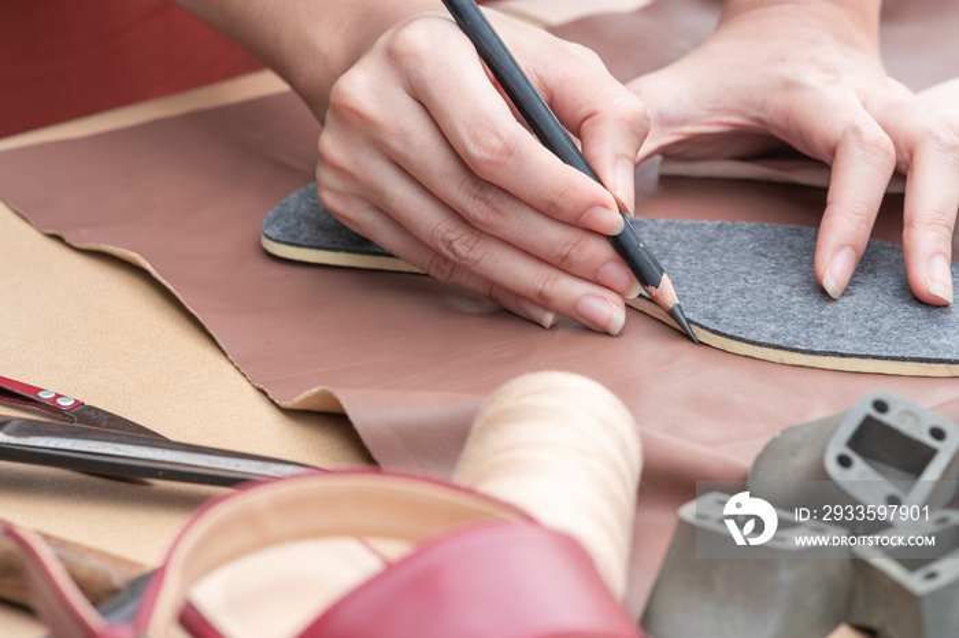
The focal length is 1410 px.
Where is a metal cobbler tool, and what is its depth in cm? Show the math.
Pixel: (748, 577)
Opposite edges: (661, 577), (850, 579)
Size in pixels = √((850 - 661)² + (579 - 577)²) = 189 px
Actual size ≈ 5.0 cm
Distance = focal length × actual size / size in pixels = 1410 × 5.0 / 189 = 37.3 cm
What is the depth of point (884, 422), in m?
0.39
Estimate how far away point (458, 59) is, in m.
0.50
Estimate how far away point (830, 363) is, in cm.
48.4
